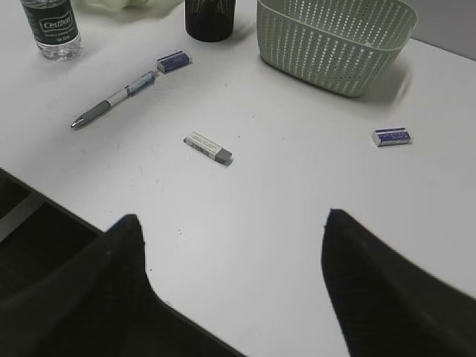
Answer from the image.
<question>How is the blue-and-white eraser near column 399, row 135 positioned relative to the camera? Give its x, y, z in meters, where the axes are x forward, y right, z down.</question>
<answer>0.466, 0.203, -0.037</answer>
